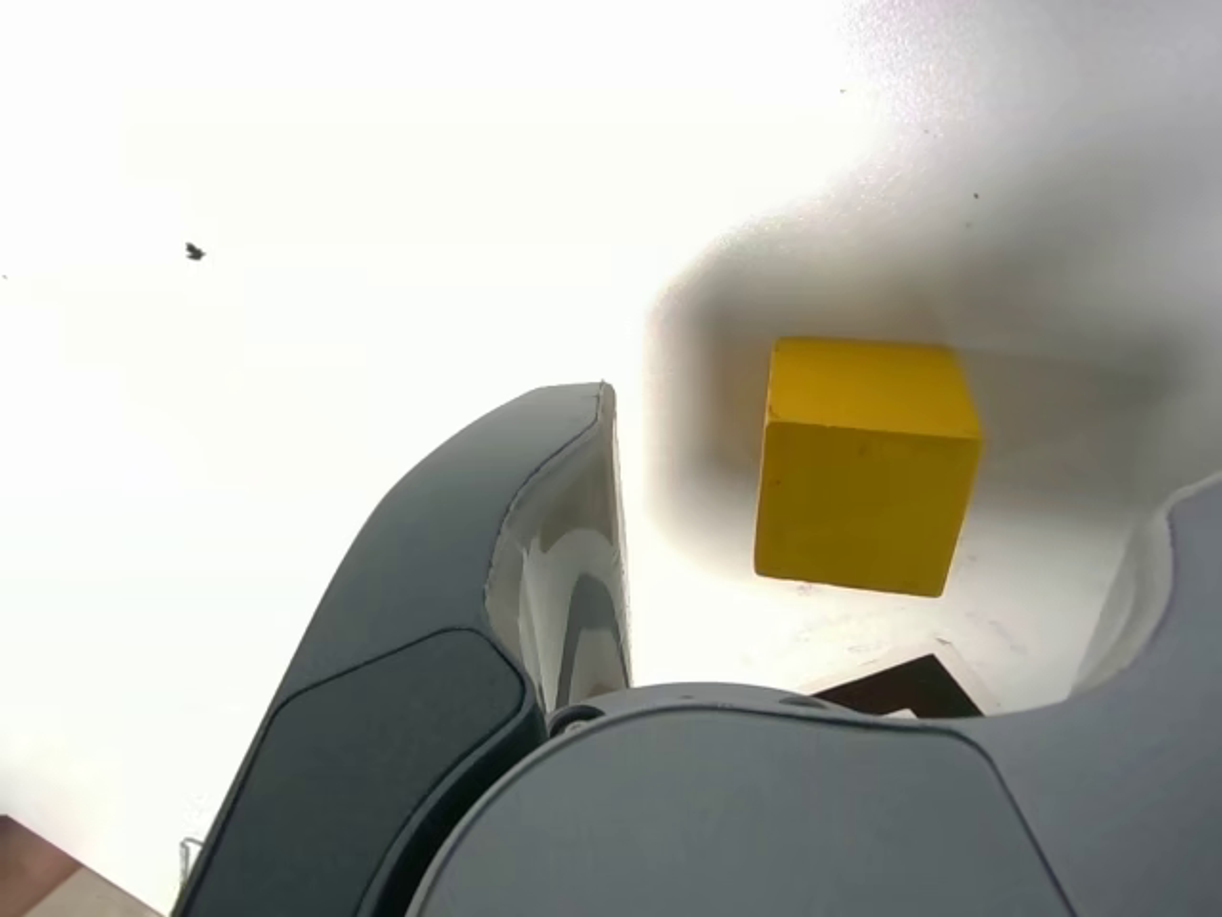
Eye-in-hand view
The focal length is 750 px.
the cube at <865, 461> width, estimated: 4.1 cm
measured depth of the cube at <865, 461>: 14.4 cm
